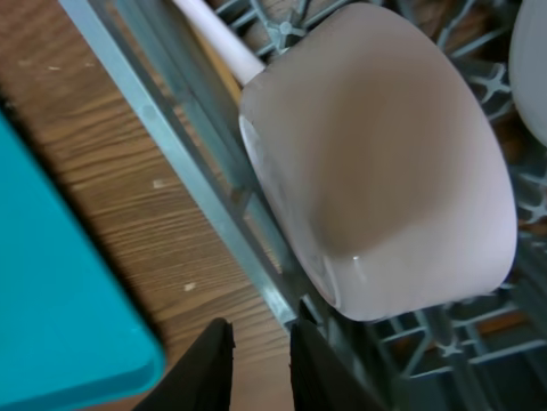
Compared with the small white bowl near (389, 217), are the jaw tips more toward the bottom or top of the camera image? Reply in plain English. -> The jaw tips are nearer the bottom of the camera image than the small white bowl near (389, 217).
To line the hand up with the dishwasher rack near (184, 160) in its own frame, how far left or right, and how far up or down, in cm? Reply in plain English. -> To line the gripper up with the dishwasher rack near (184, 160) in its own frame, it should move 3 centimeters left and 3 centimeters up.
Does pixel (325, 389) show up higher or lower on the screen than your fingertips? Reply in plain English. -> In the picture, pixel (325, 389) appears lower than the fingertips.
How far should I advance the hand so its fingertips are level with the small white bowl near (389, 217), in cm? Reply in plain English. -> The fingertips would draw level with the small white bowl near (389, 217) after a forward move of 3 centimeters.
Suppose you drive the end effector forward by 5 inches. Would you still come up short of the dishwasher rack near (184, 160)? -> No
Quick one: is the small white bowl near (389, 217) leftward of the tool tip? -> No
